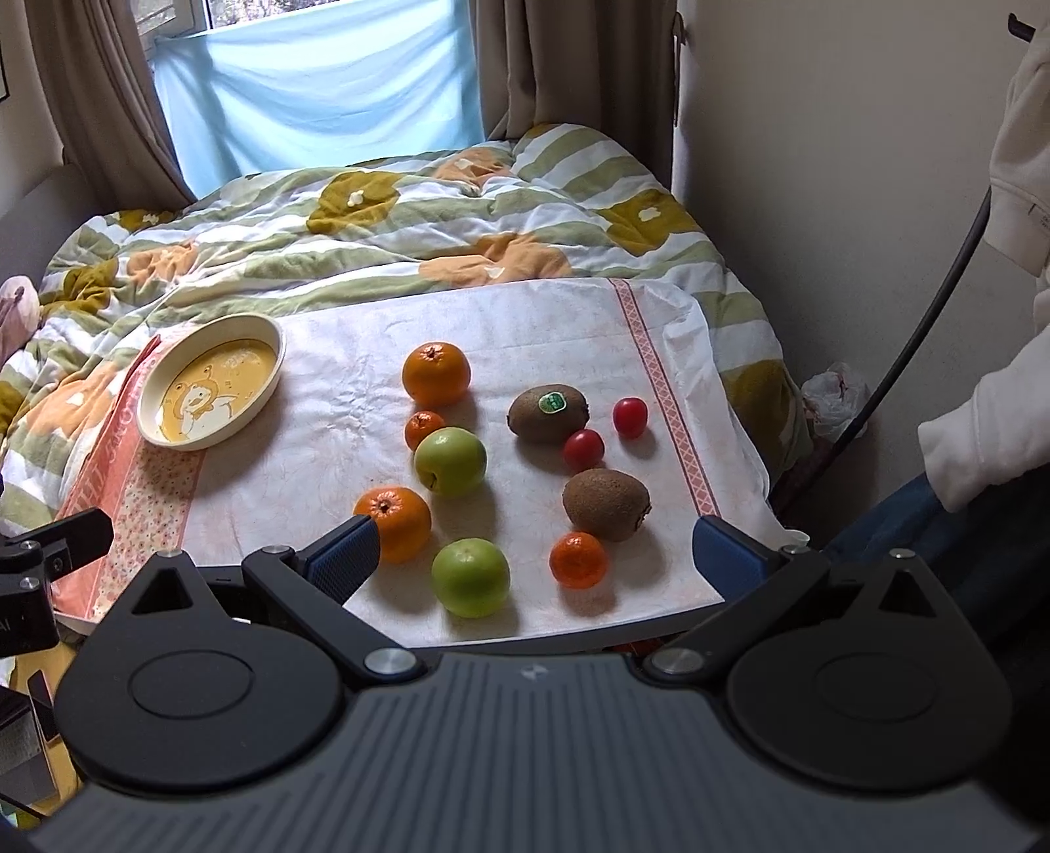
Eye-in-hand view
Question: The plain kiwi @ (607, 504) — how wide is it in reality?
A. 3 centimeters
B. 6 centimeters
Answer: B. 6 centimeters

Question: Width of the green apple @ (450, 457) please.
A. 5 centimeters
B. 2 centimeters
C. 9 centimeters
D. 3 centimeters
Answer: A. 5 centimeters

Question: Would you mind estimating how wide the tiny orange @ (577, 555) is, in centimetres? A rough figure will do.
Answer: 4 centimeters.

